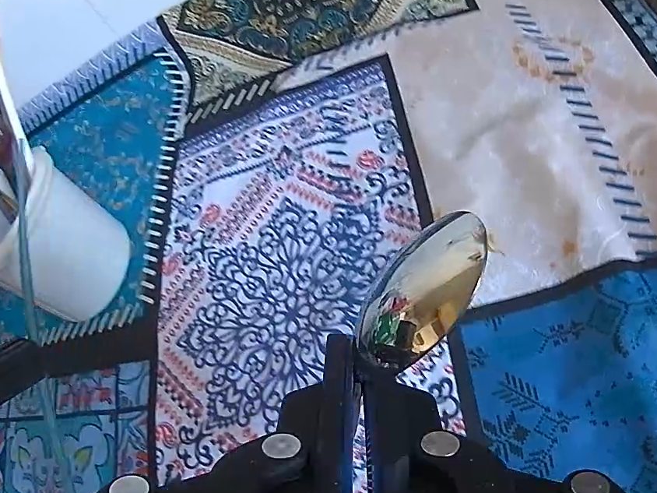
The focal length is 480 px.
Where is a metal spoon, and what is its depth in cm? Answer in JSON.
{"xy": [428, 284], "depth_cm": 11.0}
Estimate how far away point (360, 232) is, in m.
0.255
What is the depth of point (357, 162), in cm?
28.2
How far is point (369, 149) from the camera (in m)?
0.284
